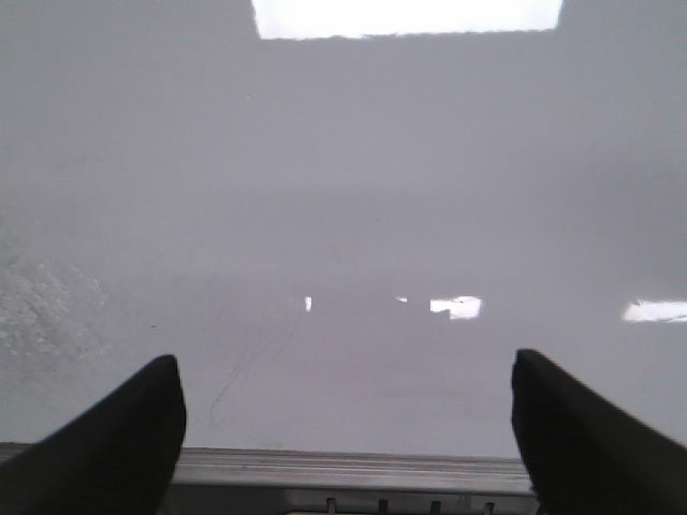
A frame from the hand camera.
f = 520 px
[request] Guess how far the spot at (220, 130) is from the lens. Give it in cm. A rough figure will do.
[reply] 30
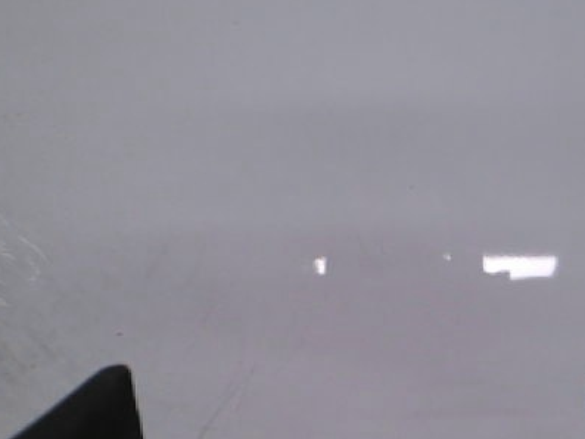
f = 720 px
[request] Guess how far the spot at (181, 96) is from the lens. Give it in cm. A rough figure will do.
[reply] 32
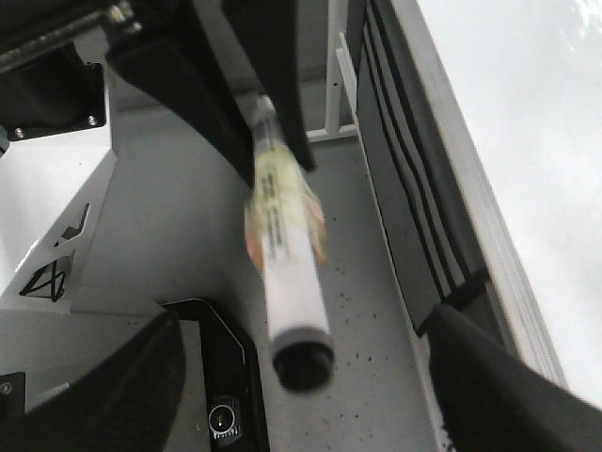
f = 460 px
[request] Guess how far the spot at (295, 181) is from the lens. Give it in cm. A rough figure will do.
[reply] 14
